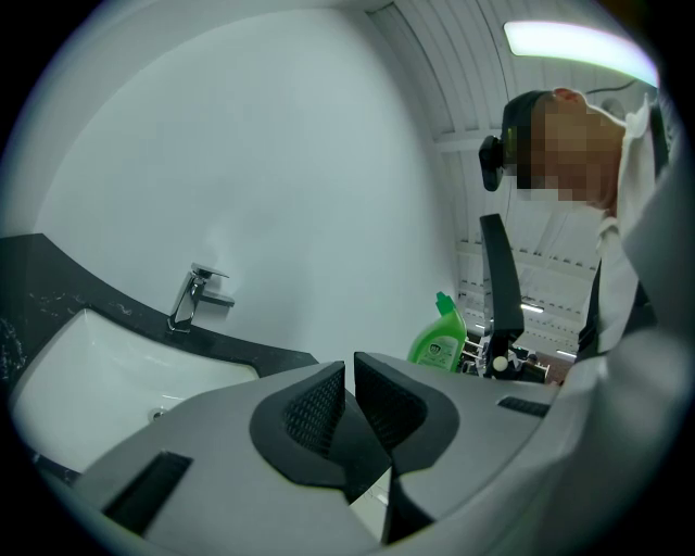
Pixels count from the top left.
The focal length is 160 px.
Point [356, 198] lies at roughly 669 mm from the camera.
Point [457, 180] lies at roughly 1496 mm from the camera.
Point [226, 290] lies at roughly 404 mm from the camera.
